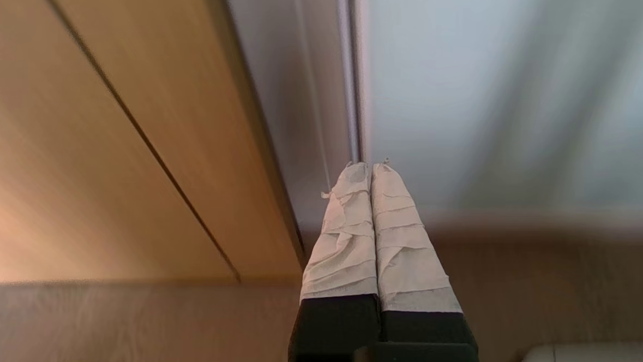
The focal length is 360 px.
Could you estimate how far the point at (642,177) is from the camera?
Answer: Depth: 69.2cm.
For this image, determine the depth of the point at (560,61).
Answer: It's roughly 53.3cm from the lens.
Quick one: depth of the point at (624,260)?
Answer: 78.5cm, roughly.
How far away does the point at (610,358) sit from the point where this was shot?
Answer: Around 65.9cm.
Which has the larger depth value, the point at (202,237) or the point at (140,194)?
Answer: The point at (202,237), I'd say.
